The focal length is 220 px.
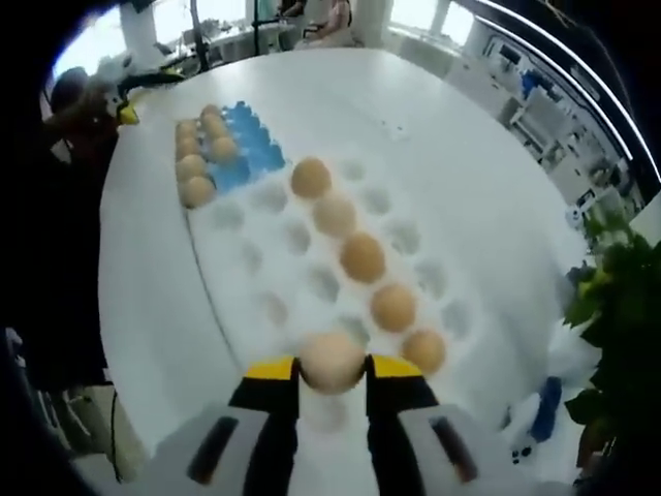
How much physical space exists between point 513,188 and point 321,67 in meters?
0.627

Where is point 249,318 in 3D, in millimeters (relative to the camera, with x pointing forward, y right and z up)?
(177, -74, -57)

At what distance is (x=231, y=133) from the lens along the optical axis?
0.833 feet

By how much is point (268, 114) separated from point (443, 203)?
0.353 meters

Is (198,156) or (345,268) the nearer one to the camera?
(345,268)

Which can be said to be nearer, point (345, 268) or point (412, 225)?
point (345, 268)

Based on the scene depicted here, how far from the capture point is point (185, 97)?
0.396m

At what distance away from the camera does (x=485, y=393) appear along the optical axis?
0.177 metres

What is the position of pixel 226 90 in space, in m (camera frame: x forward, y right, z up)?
(0.399, -0.279, 0.432)

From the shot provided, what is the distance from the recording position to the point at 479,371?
0.624ft

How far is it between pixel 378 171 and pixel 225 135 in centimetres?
21.4

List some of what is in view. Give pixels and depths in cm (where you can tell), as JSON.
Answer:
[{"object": "plant leaves", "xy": [609, 310]}, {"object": "pale egg", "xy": [332, 359], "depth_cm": 9.4}, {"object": "white tray", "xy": [253, 275], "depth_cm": 19.0}, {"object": "blue egg tray", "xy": [243, 150], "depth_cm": 24.8}]

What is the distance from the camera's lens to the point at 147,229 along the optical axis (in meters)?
0.226

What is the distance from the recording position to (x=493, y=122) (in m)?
0.484

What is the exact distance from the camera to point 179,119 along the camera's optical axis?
34.2 cm

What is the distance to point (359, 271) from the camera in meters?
0.189

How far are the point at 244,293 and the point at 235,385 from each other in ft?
0.315

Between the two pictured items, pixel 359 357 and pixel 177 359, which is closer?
pixel 359 357
